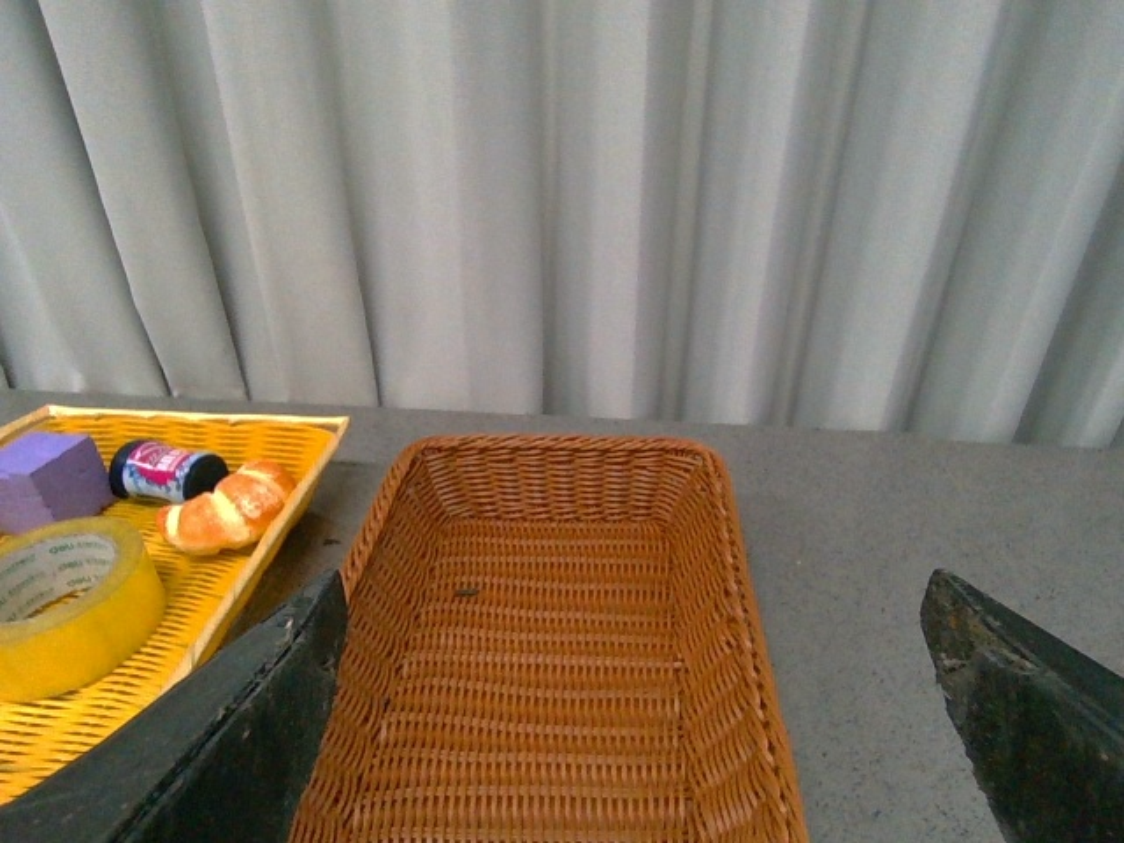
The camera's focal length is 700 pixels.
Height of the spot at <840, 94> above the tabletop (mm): 306
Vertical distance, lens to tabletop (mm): 344
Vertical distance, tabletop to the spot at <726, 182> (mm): 233
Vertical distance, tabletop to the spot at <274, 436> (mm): 49
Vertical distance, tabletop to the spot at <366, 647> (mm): 38
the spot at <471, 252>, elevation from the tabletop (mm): 173
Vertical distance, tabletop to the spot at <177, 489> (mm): 37
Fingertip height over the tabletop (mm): 275
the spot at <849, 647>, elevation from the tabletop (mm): 0
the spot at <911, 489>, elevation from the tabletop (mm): 0
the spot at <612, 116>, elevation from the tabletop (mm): 288
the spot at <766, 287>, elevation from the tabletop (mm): 144
